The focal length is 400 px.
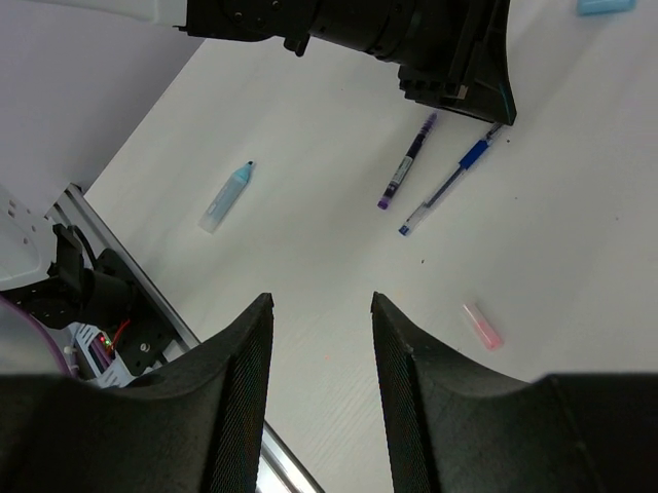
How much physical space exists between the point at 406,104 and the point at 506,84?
4.71 inches

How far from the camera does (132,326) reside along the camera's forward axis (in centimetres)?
47.9

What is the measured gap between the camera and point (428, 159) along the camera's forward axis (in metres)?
0.399

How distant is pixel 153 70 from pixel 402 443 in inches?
30.10

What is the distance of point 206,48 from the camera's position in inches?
25.77

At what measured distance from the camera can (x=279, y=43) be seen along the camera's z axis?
1.880 ft

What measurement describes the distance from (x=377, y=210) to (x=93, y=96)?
0.537m

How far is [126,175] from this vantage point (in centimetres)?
62.2

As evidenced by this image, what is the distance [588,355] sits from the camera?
0.285 metres

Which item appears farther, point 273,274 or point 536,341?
point 273,274

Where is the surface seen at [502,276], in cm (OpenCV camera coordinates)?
(14.4, 2.4, 33.0)

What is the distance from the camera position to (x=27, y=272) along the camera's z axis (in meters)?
0.358

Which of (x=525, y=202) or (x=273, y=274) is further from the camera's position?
(x=273, y=274)

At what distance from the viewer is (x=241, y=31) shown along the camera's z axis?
24.1cm

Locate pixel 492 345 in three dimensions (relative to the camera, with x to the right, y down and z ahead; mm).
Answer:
(130, 77, 314)

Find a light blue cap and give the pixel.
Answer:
[607, 5]

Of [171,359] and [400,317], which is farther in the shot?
[171,359]

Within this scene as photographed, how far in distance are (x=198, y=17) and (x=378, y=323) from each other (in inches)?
8.06
